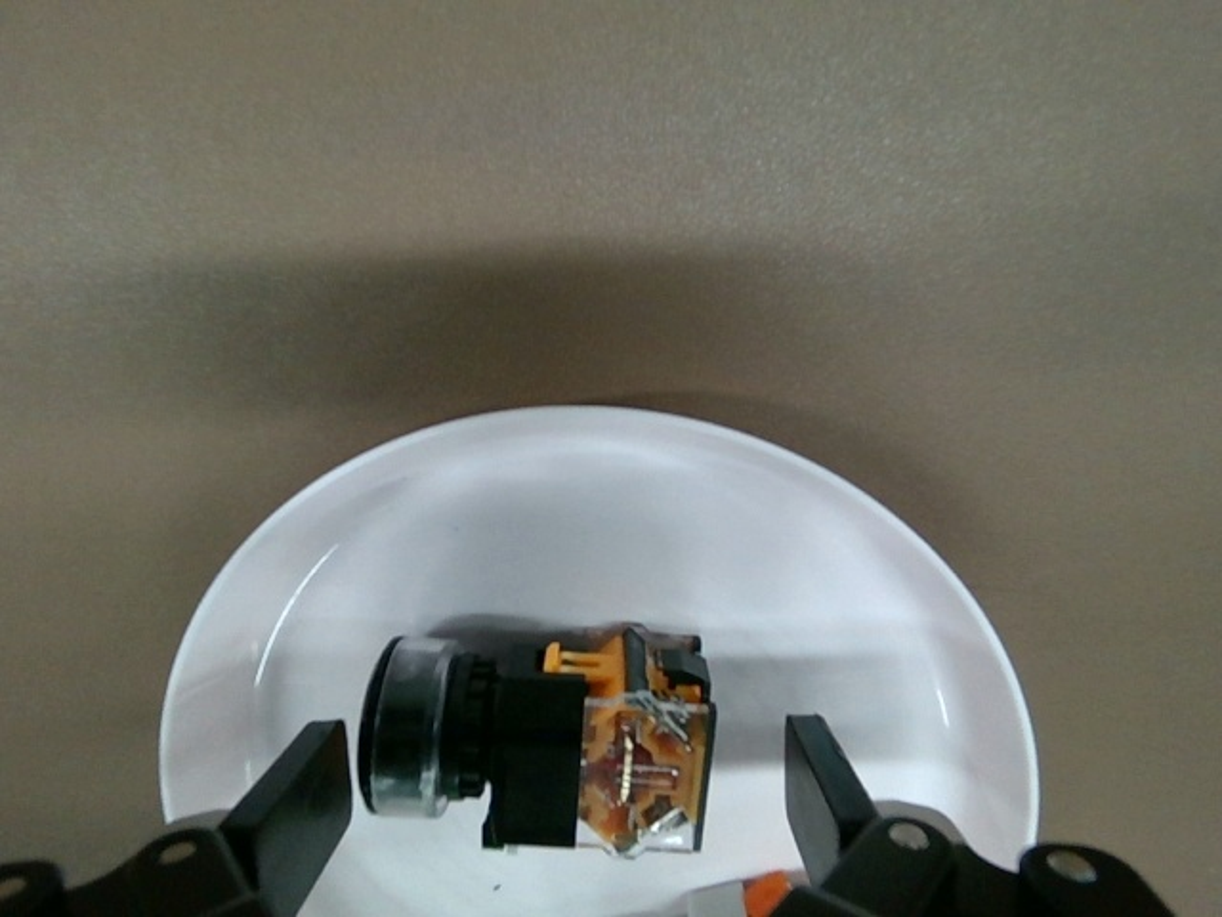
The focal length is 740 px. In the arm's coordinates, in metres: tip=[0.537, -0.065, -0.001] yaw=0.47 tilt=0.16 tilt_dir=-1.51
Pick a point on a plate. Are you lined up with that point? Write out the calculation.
Plate: at (482, 526)
Where the gripper would land: (566, 730)
Error right in the picture ≈ -0.016 m
Error up in the picture ≈ 0.048 m
Picture right, in the arm's axes = (cos(yaw), sin(yaw)) = (cos(0.47), sin(0.47)) = (0.892, 0.453)
Picture up, in the arm's axes = (-sin(yaw), cos(yaw)) = (-0.453, 0.892)
Move = error right × picture right + error up × picture up = -0.016 × (0.892, 0.453) + 0.048 × (-0.453, 0.892) = (-0.036, 0.036) m
Goal = tip + move = (0.537, -0.065) + (-0.036, 0.036) = (0.501, -0.029) m
Length of the move = √((-0.036)² + 0.036²) = 0.051 m
Lined up (within 0.02 m)? 0.051 ≥ 0.02, so no
